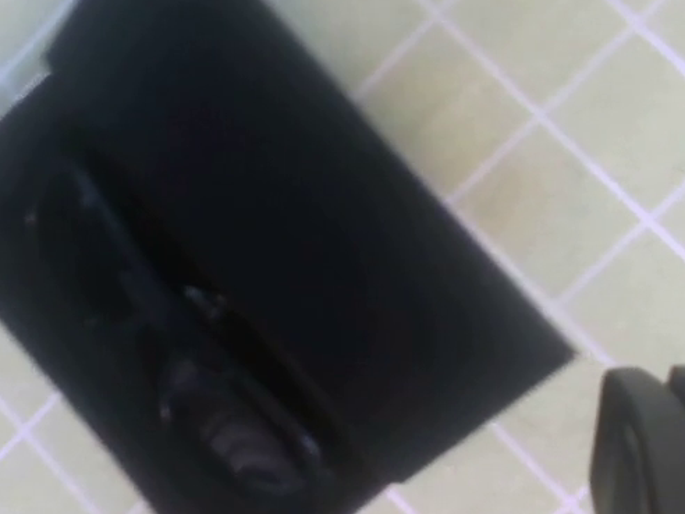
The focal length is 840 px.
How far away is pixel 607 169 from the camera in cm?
28.1

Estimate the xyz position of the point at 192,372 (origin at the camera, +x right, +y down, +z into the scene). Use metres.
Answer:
(-0.046, 0.036, 0.259)

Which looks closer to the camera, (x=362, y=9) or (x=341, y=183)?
(x=341, y=183)

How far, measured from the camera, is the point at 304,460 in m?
0.252

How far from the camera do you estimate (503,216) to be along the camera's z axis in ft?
0.937

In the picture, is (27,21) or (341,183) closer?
(341,183)

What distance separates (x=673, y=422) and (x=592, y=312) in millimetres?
189

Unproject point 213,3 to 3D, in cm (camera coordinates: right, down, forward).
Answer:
(-3.6, -7.0, 23.8)

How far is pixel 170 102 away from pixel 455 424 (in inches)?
4.84

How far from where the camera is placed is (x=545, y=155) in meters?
0.284

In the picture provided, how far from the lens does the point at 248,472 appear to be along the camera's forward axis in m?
0.256

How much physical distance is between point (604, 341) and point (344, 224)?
10.4cm

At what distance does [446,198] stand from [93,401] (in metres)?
0.134

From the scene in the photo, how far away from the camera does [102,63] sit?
9.89 inches

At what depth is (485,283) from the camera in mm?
223

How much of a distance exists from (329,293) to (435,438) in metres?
0.050

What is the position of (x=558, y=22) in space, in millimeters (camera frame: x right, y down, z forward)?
(72, -78, 285)

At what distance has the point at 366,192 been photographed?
0.757 ft

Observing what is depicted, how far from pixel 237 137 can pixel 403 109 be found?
0.242 feet

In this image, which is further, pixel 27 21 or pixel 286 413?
pixel 27 21

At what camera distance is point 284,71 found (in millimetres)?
235
